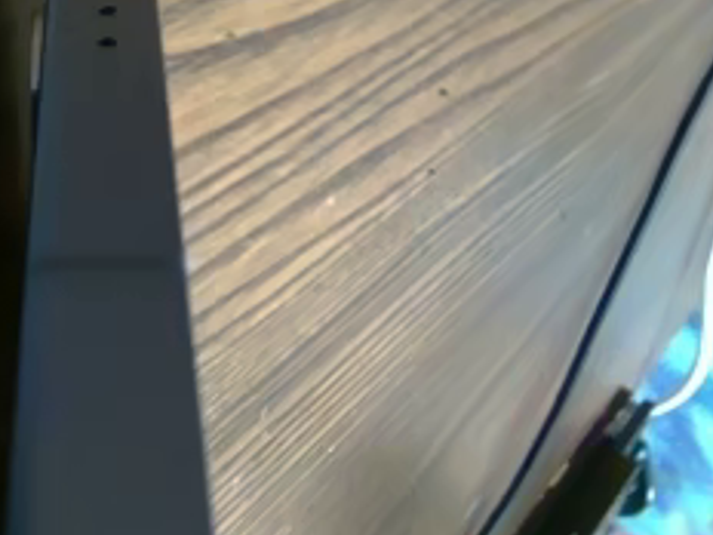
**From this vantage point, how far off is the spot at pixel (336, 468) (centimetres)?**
22.9 cm, roughly.

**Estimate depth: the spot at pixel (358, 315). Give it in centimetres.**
Estimated at 19.7 cm.

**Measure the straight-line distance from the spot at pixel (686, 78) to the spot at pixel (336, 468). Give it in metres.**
~0.217 m

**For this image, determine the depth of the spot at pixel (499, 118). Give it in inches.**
The camera is 8.6 in from the spot at pixel (499, 118).

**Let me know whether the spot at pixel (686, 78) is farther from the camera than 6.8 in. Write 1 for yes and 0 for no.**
1

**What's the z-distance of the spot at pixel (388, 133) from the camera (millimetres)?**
Depth: 171 mm.

